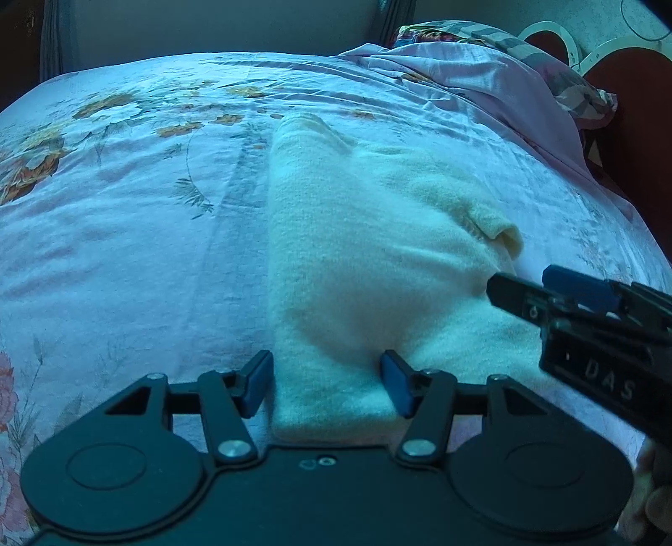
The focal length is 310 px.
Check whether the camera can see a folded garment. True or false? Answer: true
